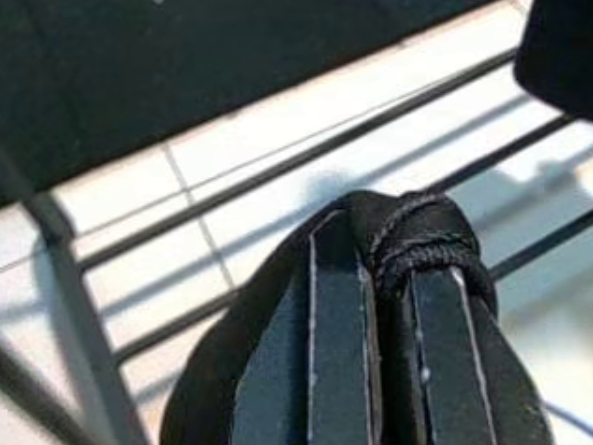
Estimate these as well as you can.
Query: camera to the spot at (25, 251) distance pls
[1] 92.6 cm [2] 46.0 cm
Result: [1] 92.6 cm
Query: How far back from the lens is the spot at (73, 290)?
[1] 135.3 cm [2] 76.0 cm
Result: [2] 76.0 cm
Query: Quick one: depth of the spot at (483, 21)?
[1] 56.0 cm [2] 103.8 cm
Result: [2] 103.8 cm
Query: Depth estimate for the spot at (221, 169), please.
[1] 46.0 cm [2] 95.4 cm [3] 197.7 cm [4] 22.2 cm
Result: [2] 95.4 cm
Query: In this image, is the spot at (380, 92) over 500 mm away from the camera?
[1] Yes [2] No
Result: [1] Yes
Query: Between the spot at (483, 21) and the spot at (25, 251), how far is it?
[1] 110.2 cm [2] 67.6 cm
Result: [2] 67.6 cm
